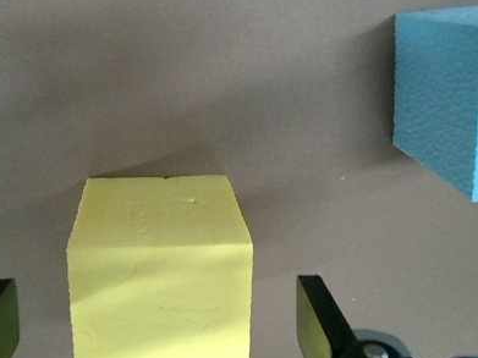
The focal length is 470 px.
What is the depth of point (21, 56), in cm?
19.0
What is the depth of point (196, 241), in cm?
15.7
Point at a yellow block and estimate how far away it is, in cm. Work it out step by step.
Pixel: (159, 252)
Opposite edges: (70, 289), (251, 282)
Size in pixels = sqrt((251 - 70)**2 + (289 - 282)**2) = 181 px
Real size ~ 6.0 cm
Distance = focal length * real size / size in pixels = 470 * 6.0 / 181 = 15.6 cm
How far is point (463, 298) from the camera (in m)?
0.24
